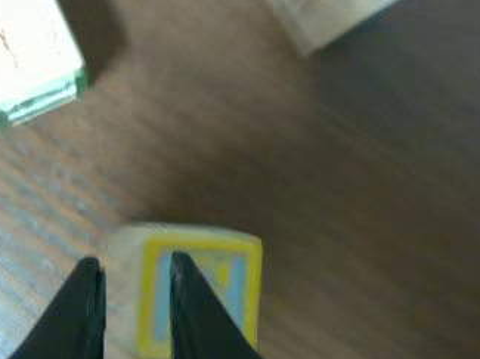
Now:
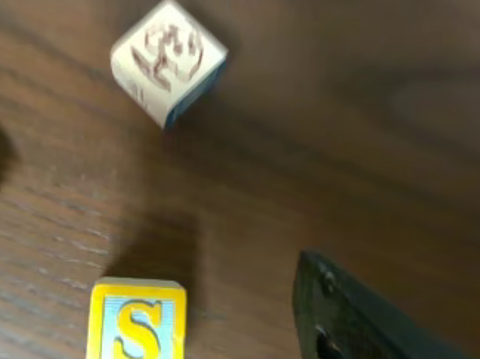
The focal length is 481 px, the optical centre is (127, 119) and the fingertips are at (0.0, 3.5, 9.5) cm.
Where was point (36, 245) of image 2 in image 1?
[132, 156]
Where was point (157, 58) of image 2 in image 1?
out of view
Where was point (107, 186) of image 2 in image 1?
[228, 104]
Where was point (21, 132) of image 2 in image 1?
[137, 14]
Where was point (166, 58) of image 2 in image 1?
out of view
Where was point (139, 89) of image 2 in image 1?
out of view
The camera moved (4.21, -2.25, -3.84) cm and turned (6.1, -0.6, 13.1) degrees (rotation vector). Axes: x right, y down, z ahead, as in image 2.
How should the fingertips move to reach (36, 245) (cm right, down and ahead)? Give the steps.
Match in image 1: (132, 156)
Lens distortion: small
Corrected for the turn = (132, 156) rotated by (-6.1, 0.6, -13.1) degrees = (151, 205)
Disparity in x = 151 − 36 = 115 px
Pixels from centre = 151 − 127 = 24 px
Depth = (focal length × move right − pixels from centre × move ahead) ÷ disparity = (481 × 4.21 − 24 × (-3.84)) ÷ 115 = (2025.01 − (-92.16)) ÷ 115 = 2117.17 ÷ 115 = 18.4 cm
Right of the camera = (x − centre x) × depth ÷ focal length = (36 − 127) × 18.4 ÷ 481 = -3.5 cm
Down from the camera = (y − centre y) × depth ÷ focal length = (245 − 119) × 18.4 ÷ 481 = 4.8 cm
From the fingertips = (right, down, depth) − fingertips = (-3.5, 4.8, 18.4) − (0.0, 3.5, 9.5) = (-3.5, 1.3, 8.9) cm
If I closed now, would that point be between the fingertips? no
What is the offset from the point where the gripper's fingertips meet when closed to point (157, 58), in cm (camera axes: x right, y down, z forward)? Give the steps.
Match in image 1: out of view, so can't triangulate
Estimated depth ≈ 17.0 cm
Right of the camera = (x − centre x) × depth ÷ focal length = (157 − 127) × 17.0 ÷ 481 = 1.1 cm
Down from the camera = (y − centre y) × depth ÷ focal length = (58 − 119) × 17.0 ÷ 481 = -2.2 cm
From the fingertips = (right, down, depth) − fingertips = (1.1, -2.2, 17.0) − (0.0, 3.5, 9.5) = (1.1, -5.7, 7.5) cm
If I closed now, would that point be between the fingertips? no
